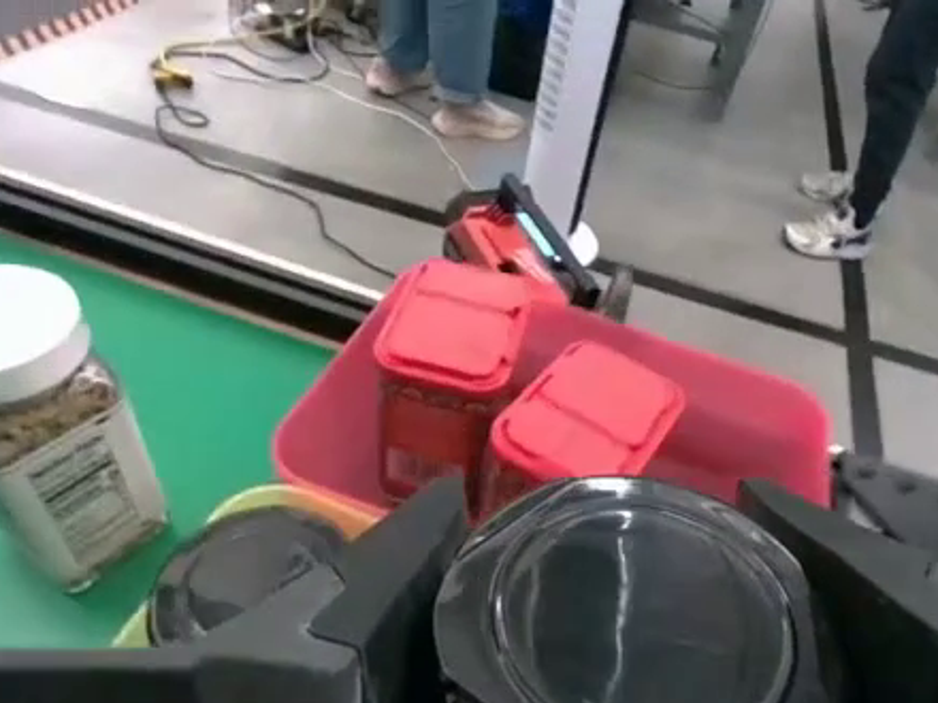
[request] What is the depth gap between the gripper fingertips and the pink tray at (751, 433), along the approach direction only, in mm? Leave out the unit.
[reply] 177
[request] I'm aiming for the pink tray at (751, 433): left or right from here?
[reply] right
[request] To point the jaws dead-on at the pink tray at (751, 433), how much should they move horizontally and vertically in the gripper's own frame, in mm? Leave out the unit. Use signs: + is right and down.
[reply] 80, 67
